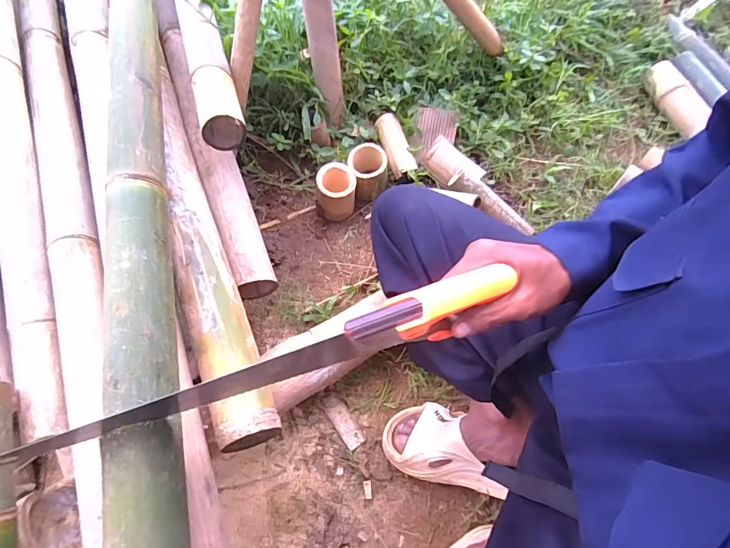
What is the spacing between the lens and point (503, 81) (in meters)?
0.876

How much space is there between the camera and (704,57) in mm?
945

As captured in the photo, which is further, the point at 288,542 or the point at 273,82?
the point at 273,82

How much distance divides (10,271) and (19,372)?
0.148 meters

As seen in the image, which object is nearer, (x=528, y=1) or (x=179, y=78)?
(x=179, y=78)

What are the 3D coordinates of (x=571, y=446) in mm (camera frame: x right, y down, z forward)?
(167, 139, 324)

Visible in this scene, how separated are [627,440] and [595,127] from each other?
2.871 feet

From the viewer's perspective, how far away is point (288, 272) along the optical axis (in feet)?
2.674

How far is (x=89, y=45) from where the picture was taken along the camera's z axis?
2.342ft

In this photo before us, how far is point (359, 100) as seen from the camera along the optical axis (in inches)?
35.37

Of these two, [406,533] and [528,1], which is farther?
[528,1]

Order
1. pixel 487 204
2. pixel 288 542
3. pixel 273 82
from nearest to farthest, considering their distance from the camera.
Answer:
pixel 288 542 → pixel 487 204 → pixel 273 82

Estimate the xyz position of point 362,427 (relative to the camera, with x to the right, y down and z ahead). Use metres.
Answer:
(-0.004, 0.260, 0.682)

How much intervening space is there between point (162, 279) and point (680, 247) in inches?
19.12

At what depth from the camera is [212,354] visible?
50.2cm

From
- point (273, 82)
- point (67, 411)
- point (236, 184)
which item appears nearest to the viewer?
point (67, 411)

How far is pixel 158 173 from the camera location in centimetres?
54.2

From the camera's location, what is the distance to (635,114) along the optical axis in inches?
36.81

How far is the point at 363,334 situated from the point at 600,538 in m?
0.236

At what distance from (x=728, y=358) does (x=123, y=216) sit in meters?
0.557

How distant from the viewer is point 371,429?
682 millimetres

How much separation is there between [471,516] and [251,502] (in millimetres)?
346

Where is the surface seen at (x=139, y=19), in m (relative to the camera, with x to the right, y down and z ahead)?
(-0.377, -0.425, 0.671)
